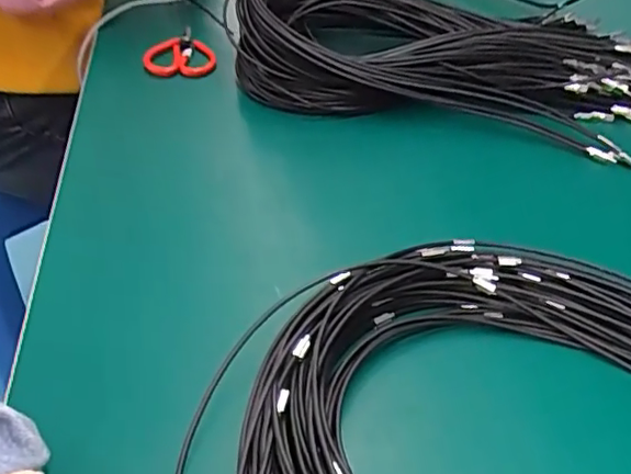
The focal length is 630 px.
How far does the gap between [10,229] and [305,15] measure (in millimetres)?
752

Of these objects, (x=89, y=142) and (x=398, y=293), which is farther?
(x=89, y=142)

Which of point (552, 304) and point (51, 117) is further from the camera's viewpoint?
point (51, 117)

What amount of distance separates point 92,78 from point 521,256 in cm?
68.5

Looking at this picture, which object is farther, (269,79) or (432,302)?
(269,79)

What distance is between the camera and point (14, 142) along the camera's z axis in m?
0.901

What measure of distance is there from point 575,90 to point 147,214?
690 mm

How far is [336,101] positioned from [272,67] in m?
0.080

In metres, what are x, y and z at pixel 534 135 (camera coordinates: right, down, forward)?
(0.234, -0.108, 0.657)

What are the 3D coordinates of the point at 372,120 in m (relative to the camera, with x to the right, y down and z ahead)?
(0.062, -0.125, 0.672)

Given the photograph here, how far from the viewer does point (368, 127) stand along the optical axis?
67.9cm

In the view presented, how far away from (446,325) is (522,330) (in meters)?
0.056

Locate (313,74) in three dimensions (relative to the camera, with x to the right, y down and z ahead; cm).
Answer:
(-0.2, -17.0, 65.8)

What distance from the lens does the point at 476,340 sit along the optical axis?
43.8cm

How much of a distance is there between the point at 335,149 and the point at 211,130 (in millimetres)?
185

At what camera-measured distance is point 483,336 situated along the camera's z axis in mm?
441

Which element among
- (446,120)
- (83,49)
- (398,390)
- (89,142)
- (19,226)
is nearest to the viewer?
(398,390)

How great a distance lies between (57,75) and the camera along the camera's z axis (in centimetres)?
88.6

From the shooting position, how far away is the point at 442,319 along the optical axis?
450mm

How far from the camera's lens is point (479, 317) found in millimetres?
450

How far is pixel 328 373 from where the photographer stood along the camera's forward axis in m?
0.392

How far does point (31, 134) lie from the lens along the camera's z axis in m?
0.909

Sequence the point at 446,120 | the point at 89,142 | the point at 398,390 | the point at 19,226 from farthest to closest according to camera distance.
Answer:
1. the point at 19,226
2. the point at 89,142
3. the point at 446,120
4. the point at 398,390
